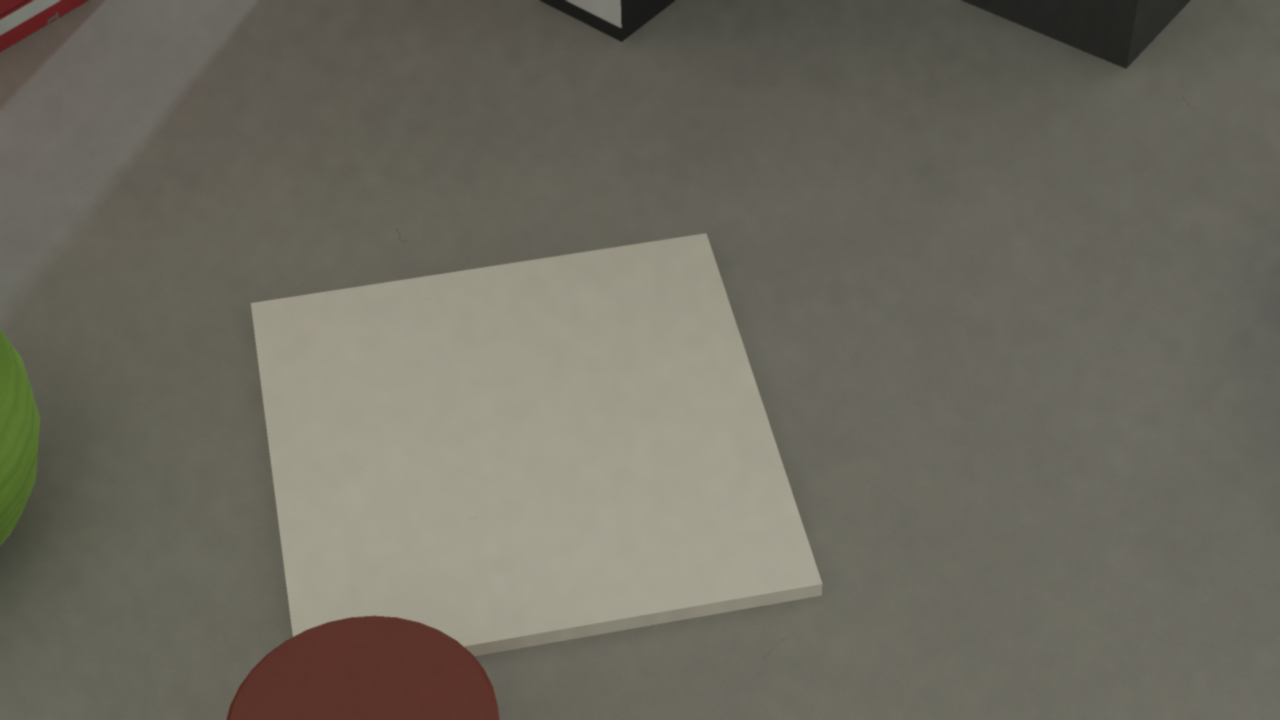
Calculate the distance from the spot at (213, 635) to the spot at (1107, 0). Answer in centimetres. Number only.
27.1
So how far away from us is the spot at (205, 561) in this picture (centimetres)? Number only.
48.1
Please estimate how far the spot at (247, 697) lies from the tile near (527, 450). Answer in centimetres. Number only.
10.7
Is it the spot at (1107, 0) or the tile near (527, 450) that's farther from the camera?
spot at (1107, 0)
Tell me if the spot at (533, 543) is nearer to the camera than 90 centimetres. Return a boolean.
True
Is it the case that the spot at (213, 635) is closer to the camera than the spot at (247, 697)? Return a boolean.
False
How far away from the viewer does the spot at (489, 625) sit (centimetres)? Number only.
46.4
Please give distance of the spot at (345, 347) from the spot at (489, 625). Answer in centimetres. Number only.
8.6
